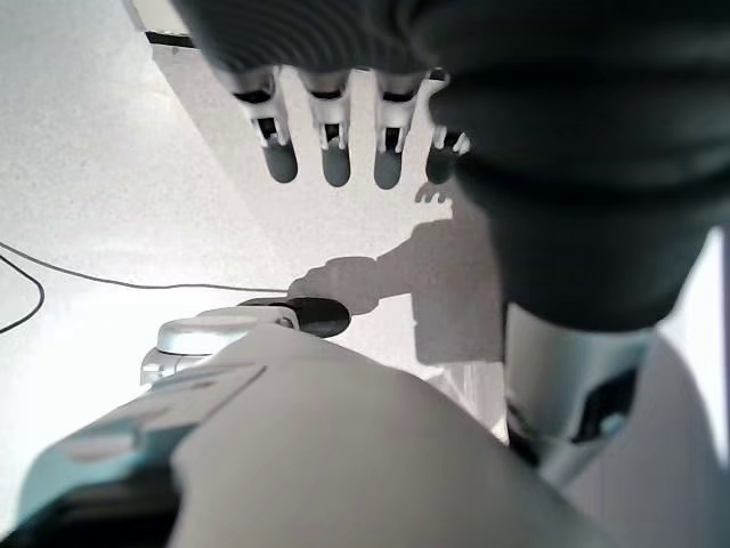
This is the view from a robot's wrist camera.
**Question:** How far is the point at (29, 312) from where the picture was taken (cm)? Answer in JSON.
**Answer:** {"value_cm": 57.9}

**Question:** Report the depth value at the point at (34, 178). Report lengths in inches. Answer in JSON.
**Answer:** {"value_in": 23.9}

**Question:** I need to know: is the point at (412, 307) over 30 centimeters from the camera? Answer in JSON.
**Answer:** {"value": true}

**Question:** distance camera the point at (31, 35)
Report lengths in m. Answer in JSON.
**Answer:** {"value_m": 0.636}

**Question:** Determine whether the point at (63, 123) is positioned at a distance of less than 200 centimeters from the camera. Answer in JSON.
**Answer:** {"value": true}

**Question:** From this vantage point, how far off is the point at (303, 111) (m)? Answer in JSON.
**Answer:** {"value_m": 0.694}

